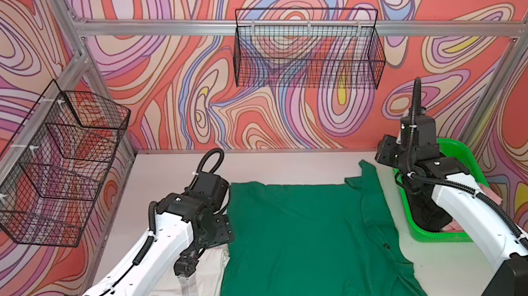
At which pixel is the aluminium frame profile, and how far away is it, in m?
(80, 46), 0.938 m
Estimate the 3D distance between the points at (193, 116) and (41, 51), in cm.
45.2
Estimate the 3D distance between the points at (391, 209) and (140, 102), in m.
0.875
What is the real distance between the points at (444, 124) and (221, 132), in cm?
79.3
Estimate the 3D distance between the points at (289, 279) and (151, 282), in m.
0.484
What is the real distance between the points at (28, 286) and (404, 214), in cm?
94.9
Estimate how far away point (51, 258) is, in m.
0.845
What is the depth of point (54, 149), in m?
0.810
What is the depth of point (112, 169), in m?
1.173
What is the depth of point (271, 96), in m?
1.125
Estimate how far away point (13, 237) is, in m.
0.684
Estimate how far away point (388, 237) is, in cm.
100.4
